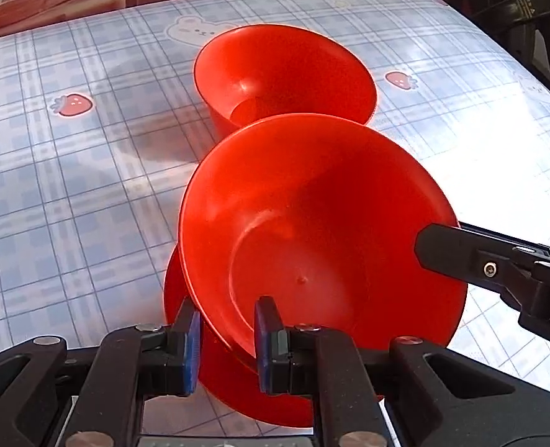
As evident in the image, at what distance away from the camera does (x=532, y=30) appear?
0.682m

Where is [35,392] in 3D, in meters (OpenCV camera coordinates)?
(-0.043, 0.032, 0.072)

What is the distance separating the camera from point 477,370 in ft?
0.274

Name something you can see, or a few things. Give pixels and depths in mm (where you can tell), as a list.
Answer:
- tilted red bowl (321, 236): 206 mm
- red plate (228, 373)

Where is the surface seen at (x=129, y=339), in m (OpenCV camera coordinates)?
(-0.031, 0.026, 0.096)

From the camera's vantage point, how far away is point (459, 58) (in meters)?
0.431

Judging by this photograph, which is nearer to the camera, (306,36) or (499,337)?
(499,337)

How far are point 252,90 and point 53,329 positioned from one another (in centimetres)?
21.4

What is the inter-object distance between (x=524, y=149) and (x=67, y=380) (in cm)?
40.1

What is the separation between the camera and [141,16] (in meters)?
0.385

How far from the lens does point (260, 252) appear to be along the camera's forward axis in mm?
194

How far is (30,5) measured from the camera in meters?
0.425

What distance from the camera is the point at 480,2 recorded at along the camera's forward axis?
724 mm

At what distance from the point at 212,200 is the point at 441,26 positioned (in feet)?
1.361

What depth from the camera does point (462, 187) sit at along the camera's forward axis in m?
0.327

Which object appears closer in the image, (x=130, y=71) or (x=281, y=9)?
(x=130, y=71)

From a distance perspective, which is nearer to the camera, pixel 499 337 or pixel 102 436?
pixel 102 436

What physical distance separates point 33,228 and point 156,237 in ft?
0.245
